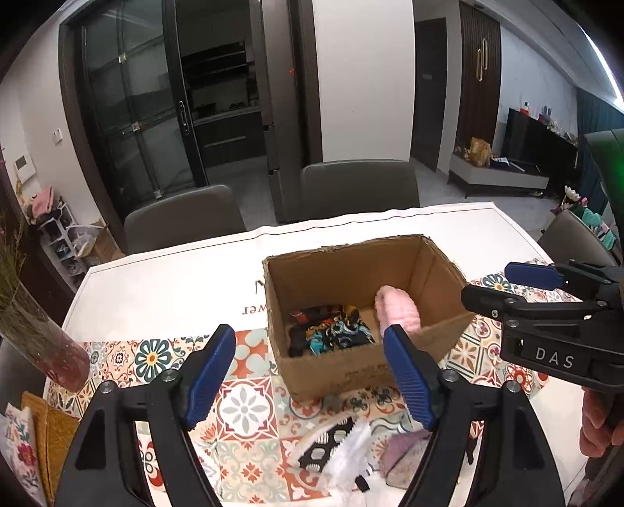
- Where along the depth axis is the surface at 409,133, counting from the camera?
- Roughly 125.1 cm
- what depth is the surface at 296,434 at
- Roughly 27.0 cm
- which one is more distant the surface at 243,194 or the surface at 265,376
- The surface at 243,194
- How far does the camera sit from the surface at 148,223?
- Roughly 56.7 cm
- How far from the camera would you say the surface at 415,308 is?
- Roughly 33.6 cm
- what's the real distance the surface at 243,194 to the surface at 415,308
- Roughly 231.3 cm
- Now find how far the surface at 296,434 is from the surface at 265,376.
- Roughly 10.3 cm
